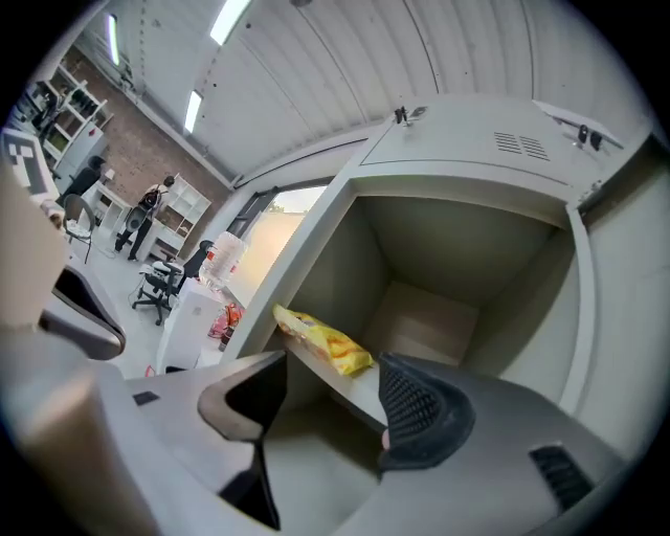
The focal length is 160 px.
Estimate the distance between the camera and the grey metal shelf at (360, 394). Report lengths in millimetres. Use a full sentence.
Relative to the camera, the grey metal shelf at (360, 394) sits at a depth of 123 millimetres.

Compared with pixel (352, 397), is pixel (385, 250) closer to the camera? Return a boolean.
False

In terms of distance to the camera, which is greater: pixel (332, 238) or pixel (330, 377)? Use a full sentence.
Of pixel (332, 238) and pixel (330, 377), the one farther from the camera is pixel (332, 238).

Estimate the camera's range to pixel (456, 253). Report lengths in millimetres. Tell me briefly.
Pixel (456, 253) appears at a camera distance of 215 millimetres.

